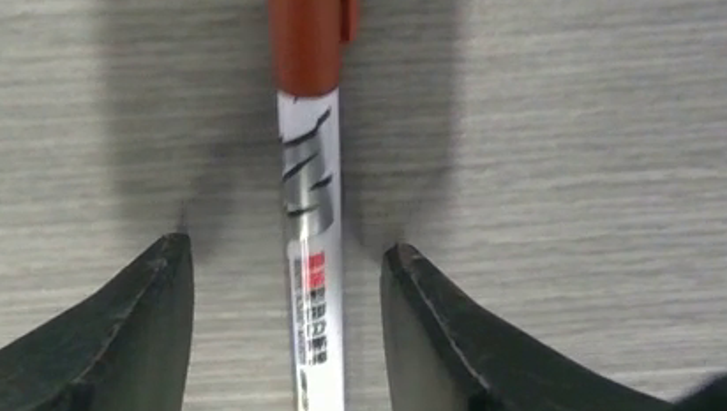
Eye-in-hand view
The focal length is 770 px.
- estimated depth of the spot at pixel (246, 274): 154 mm.
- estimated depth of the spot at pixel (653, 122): 140 mm.
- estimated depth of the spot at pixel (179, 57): 123 mm.
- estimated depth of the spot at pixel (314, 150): 131 mm.
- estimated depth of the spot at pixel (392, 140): 137 mm.
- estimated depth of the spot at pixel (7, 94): 124 mm.
